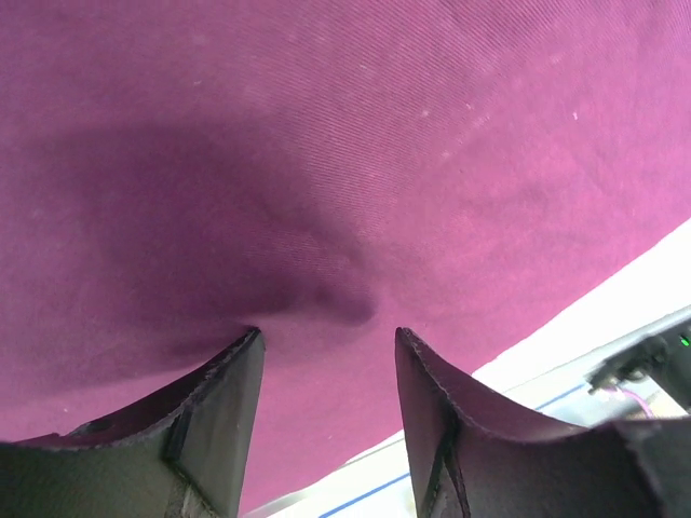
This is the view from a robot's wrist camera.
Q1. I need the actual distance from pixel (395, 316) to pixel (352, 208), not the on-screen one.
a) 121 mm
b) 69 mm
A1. b) 69 mm

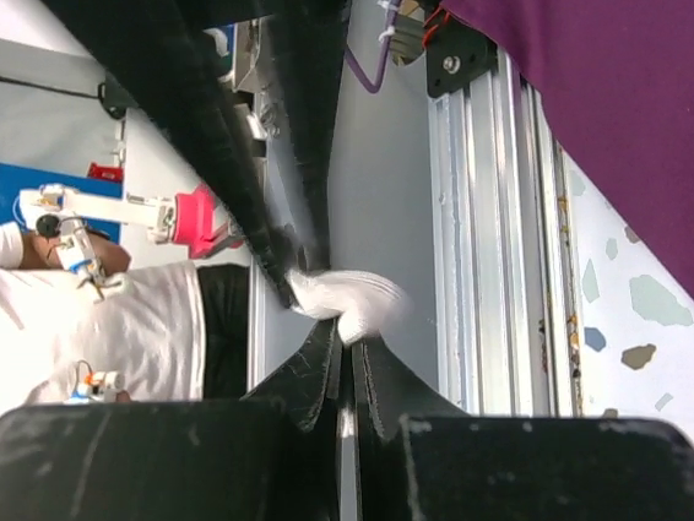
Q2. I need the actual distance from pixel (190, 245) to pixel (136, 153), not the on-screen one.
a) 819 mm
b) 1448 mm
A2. b) 1448 mm

